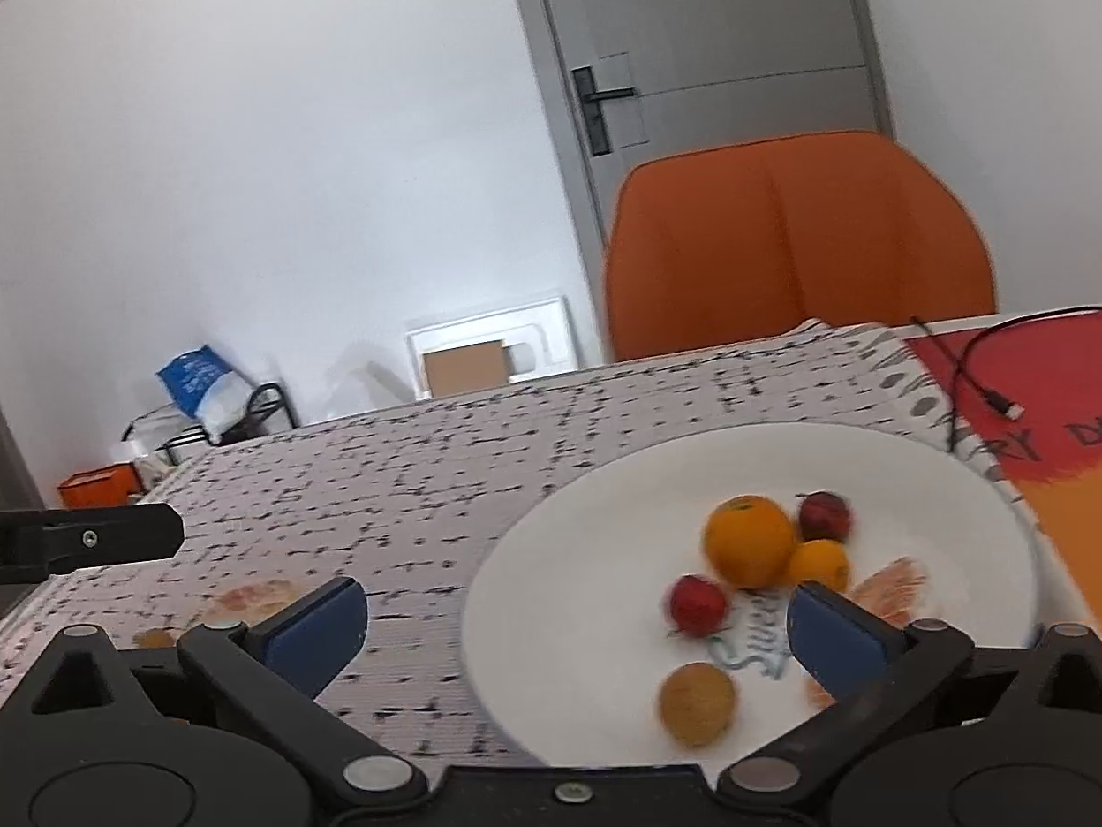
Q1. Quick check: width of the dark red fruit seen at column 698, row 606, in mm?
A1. 23 millimetres

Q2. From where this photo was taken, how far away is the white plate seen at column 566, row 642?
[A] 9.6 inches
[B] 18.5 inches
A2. A

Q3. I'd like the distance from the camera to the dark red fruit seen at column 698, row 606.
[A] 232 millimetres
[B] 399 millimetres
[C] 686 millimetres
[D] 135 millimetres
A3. A

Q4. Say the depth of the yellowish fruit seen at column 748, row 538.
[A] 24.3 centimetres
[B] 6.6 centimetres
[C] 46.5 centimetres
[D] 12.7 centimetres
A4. A

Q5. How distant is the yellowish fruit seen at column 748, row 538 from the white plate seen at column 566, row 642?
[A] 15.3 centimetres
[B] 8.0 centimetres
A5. B

